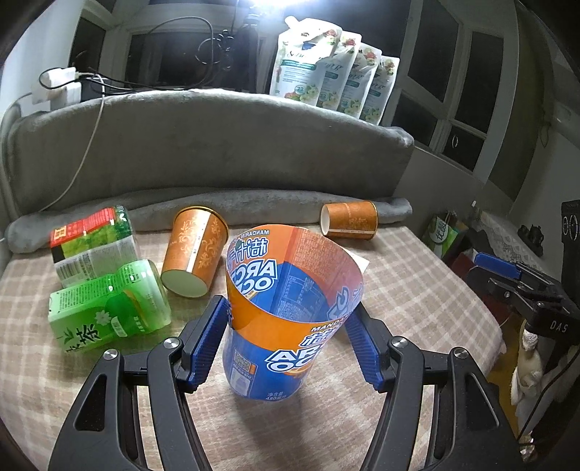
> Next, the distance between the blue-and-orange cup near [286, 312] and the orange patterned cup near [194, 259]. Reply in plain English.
roughly 11.2 centimeters
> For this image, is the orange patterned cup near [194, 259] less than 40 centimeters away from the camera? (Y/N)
Y
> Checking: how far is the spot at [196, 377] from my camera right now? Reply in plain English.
6.5 centimeters, roughly.
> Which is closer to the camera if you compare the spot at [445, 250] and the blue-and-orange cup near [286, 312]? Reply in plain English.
The nearer one is the blue-and-orange cup near [286, 312].
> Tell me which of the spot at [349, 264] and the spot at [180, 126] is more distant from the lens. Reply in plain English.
The more distant is the spot at [180, 126].
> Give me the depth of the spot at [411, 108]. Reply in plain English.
Estimated at 121.9 centimeters.
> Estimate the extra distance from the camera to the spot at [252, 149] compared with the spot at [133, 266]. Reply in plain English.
Approximately 16.2 centimeters.
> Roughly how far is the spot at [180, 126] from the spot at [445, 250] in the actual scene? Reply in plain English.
Close to 80.9 centimeters.
